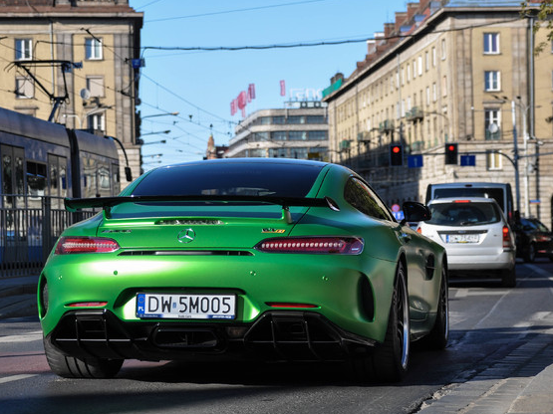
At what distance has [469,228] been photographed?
833 inches

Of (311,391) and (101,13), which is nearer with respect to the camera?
(311,391)

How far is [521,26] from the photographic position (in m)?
77.2

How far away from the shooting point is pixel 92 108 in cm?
7934

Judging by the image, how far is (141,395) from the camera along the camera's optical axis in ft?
21.1

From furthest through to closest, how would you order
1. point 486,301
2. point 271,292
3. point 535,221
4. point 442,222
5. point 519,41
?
point 519,41 > point 535,221 > point 442,222 > point 486,301 > point 271,292

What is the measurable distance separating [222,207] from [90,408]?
1357 millimetres

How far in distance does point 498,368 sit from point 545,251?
31945 mm

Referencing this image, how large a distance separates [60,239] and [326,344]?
5.36 feet

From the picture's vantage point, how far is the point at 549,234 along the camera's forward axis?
3964 cm

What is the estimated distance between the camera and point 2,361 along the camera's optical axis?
28.4ft

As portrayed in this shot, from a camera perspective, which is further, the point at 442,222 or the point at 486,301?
the point at 442,222

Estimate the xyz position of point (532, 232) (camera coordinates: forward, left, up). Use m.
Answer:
(39.55, -8.70, -0.86)

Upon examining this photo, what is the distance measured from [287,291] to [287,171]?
141cm

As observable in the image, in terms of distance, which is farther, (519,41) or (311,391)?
(519,41)

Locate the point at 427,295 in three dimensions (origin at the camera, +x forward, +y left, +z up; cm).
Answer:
(851, -111, -64)

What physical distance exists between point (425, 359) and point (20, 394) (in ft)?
10.7

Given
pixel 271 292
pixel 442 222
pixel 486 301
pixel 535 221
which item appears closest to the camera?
pixel 271 292

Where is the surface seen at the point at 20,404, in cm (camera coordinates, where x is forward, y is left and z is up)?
(613, 134, -104)

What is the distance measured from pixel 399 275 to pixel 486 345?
3.00 m

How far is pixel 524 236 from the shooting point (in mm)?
39089

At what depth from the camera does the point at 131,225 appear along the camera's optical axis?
21.3 feet

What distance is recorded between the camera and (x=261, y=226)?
248 inches
